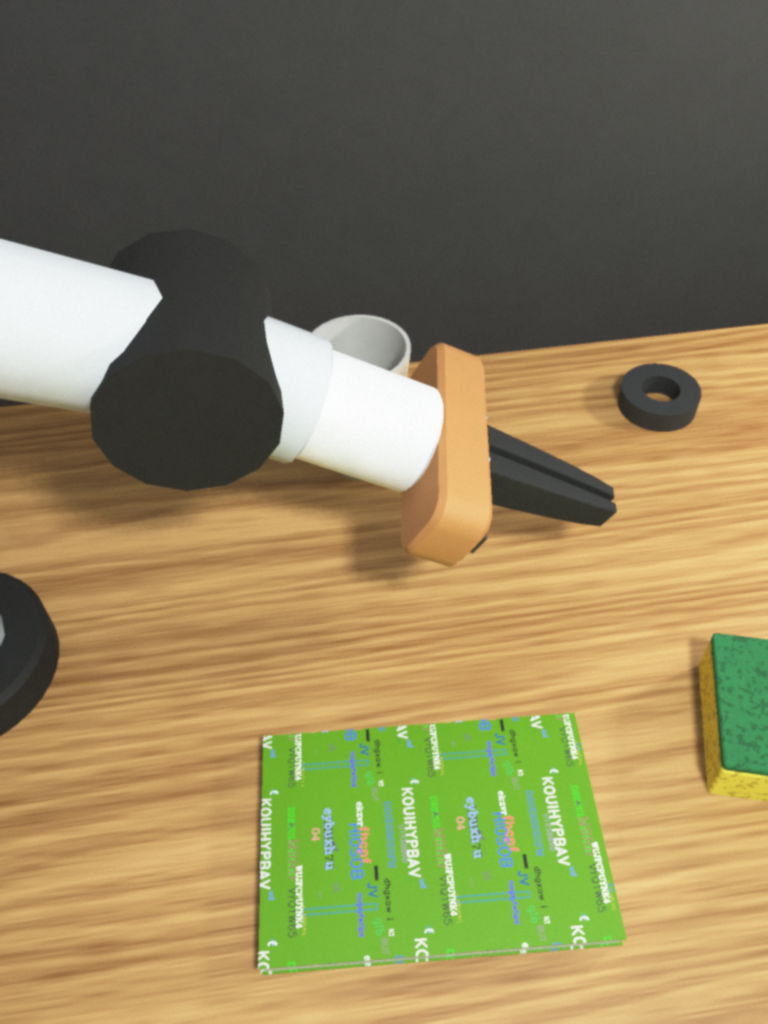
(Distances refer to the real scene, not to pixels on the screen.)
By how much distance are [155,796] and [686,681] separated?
13.74 inches

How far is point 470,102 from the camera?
2.830ft

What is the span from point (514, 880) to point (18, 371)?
1.223ft

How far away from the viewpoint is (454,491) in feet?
1.592

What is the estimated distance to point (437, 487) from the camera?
1.603 feet

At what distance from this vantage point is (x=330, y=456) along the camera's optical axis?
500mm

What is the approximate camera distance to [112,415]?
44.2cm

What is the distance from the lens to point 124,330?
1.410ft

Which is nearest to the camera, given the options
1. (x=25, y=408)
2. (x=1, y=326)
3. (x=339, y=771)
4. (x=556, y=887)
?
(x=1, y=326)

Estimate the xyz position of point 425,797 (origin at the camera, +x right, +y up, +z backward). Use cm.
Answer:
(2.5, -17.0, -52.9)

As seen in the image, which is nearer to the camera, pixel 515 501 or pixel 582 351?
pixel 515 501

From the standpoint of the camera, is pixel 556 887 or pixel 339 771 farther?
pixel 339 771

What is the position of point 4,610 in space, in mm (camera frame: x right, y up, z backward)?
(-255, -66, -597)

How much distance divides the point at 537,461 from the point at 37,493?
1.335 feet

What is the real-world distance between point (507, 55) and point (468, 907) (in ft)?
2.410

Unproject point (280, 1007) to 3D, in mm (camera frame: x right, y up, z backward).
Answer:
(-55, -261, -469)

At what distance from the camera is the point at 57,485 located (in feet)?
2.361

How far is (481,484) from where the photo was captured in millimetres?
498

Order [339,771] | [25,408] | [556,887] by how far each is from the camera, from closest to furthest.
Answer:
1. [556,887]
2. [339,771]
3. [25,408]

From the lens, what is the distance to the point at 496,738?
0.553 metres

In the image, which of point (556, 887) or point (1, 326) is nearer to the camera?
point (1, 326)

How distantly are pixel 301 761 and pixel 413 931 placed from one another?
0.390 ft

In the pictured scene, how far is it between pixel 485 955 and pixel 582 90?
770mm
